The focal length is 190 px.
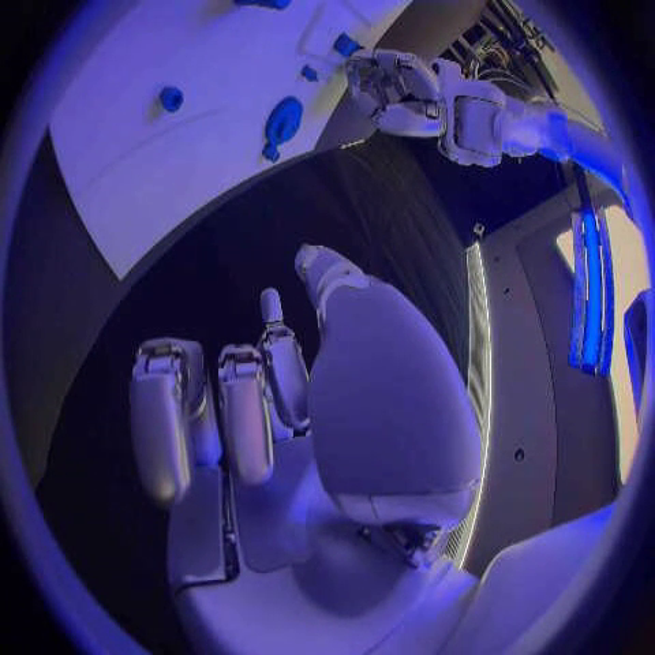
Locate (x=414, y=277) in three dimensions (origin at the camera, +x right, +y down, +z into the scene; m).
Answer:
(0.598, -0.261, 1.092)

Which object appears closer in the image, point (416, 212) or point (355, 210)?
point (355, 210)

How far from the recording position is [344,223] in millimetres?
850

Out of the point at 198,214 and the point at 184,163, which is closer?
the point at 184,163

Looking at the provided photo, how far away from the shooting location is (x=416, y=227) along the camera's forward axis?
51.14 inches

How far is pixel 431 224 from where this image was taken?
4.968 feet

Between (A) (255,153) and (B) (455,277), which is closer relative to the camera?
(A) (255,153)

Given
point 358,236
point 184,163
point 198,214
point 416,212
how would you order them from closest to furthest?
point 184,163
point 198,214
point 358,236
point 416,212

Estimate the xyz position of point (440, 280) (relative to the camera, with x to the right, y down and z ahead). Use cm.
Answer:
(96.8, -31.2, 131.0)

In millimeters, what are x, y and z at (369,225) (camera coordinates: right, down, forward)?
(263, -458, 951)

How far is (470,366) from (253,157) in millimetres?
1915

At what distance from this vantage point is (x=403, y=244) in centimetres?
111.0

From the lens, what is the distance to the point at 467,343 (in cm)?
141.0

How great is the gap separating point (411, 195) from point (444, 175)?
1.217m

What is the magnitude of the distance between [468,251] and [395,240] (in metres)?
1.980

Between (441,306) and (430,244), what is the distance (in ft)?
1.514

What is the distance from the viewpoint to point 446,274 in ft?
4.674

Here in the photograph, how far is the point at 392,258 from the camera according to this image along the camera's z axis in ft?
3.293

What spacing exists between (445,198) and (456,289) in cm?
136.0

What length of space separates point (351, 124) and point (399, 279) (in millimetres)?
764

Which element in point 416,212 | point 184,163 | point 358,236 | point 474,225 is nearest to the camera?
point 184,163

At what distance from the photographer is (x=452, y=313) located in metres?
1.325

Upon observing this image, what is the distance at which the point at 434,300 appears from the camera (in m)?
1.182
